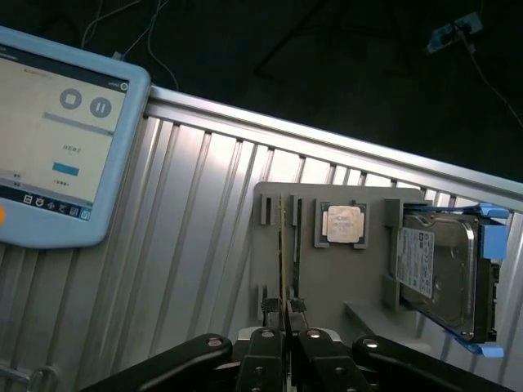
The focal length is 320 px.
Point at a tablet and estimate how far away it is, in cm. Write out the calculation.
Pixel: (58, 139)
Endpoints: (75, 48), (75, 247)
Span in the image = 247 - 48 = 199 px
Real span ≈ 22.2 cm
Depth = focal length × real span / span in the image = 320 × 22.2 / 199 = 35.7 cm
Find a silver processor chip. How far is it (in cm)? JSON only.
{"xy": [342, 223], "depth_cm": 37.9}
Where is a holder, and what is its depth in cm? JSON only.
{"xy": [326, 278], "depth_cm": 39.1}
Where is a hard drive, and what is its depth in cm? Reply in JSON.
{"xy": [438, 269], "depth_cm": 28.8}
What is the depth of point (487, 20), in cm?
126.9
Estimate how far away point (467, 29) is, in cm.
125.4
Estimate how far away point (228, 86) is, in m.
1.23
